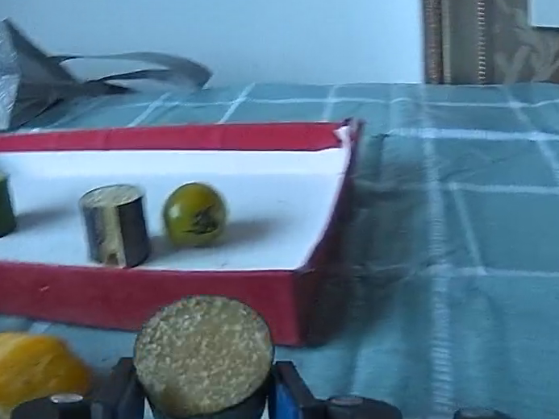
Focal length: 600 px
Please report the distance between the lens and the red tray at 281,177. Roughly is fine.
39 cm
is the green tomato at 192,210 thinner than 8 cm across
yes
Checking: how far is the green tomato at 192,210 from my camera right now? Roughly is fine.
31 cm
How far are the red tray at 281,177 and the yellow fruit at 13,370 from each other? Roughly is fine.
23 cm
